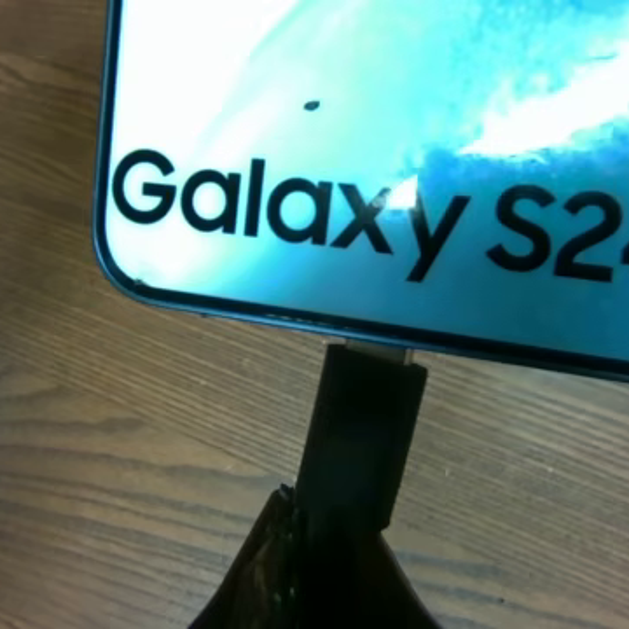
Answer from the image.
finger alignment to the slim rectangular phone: Right by 1.6 centimeters, then up by 5.9 centimeters
